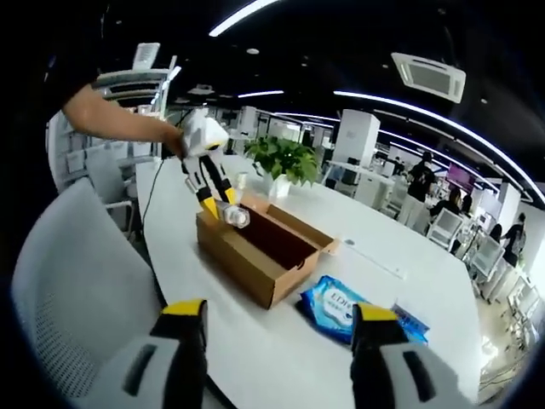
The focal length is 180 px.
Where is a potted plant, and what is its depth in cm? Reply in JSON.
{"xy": [285, 158], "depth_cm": 78.2}
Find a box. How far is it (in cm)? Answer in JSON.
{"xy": [255, 250], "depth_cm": 49.2}
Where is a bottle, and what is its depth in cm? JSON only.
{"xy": [233, 216], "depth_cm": 30.2}
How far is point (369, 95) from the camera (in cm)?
309.1
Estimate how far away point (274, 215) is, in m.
0.66
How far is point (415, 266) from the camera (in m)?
0.55
